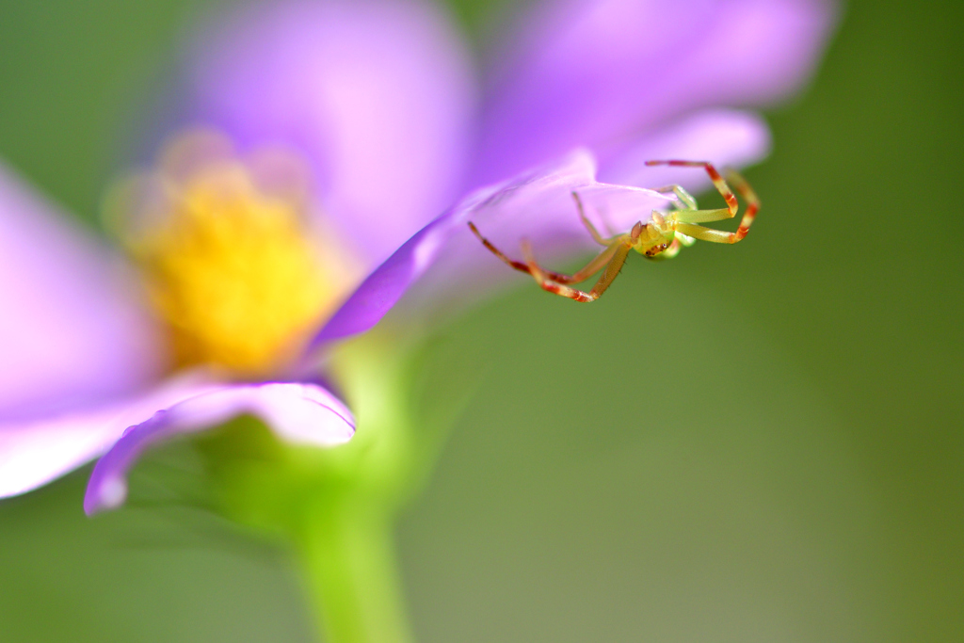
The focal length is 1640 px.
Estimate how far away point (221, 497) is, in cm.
8.6
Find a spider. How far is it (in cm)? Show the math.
Position in the image: (645, 233)
Edges: (521, 271), (755, 193)
Apparent size = sqrt((755 - 521)**2 + (271 - 193)**2) = 247 px
True size ~ 1.4 cm
Distance = focal length * true size / apparent size = 1640 * 1.4 / 247 = 9.3 cm
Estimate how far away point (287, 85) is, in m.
0.12
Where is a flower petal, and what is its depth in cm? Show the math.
Position in the image: (498, 219)
Edges: (311, 347), (651, 191)
Apparent size = sqrt((651 - 311)**2 + (347 - 191)**2) = 374 px
True size ~ 1.7 cm
Distance = focal length * true size / apparent size = 1640 * 1.7 / 374 = 7.5 cm
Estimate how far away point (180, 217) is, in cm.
11.1
